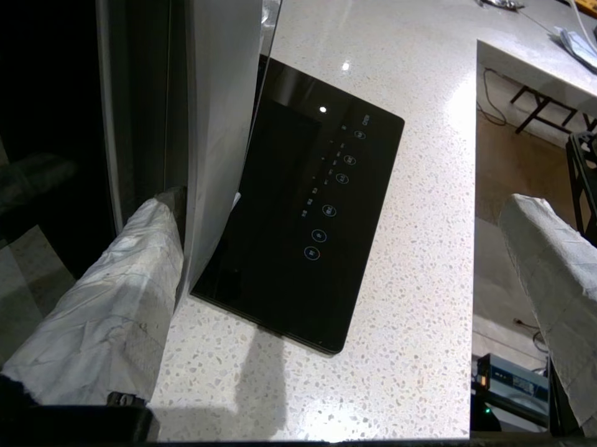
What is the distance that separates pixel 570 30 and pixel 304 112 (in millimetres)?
874

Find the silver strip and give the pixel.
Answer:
(218,125)

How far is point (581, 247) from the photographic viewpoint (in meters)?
0.09

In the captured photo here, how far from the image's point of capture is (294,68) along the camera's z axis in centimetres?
45.5

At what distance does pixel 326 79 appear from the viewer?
0.47 m

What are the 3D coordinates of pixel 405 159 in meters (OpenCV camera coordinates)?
(0.112, -0.067, 0.421)

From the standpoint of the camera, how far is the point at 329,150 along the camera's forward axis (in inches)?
15.23

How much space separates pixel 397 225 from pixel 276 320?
0.15m

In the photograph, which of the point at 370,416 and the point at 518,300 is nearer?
the point at 370,416

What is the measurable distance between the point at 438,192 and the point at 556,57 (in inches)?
24.21

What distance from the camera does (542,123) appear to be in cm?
230.1

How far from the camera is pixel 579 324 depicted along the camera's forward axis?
8.1 centimetres

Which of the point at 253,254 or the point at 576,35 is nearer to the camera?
the point at 253,254

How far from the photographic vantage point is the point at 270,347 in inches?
10.29

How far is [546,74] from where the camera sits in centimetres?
73.2

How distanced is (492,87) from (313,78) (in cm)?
228.0

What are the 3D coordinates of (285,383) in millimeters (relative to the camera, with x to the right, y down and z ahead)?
(-8, 100, 252)

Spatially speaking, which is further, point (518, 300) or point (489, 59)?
point (518, 300)
